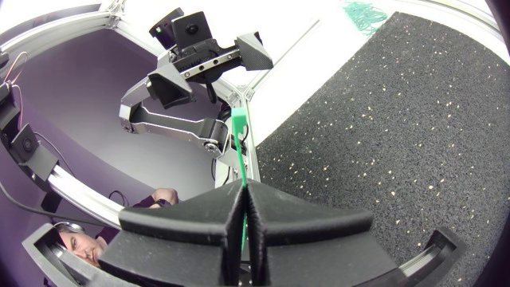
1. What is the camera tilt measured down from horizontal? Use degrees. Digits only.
29
